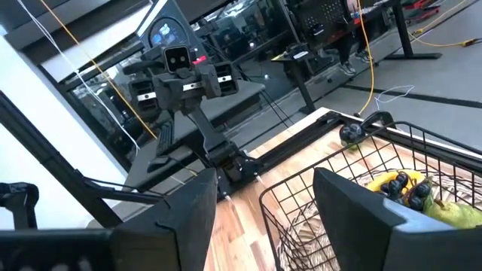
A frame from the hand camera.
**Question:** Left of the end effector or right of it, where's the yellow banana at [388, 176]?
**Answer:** Right!

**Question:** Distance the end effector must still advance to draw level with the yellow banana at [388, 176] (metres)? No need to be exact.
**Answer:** Roughly 0.25 metres ahead of the tips.

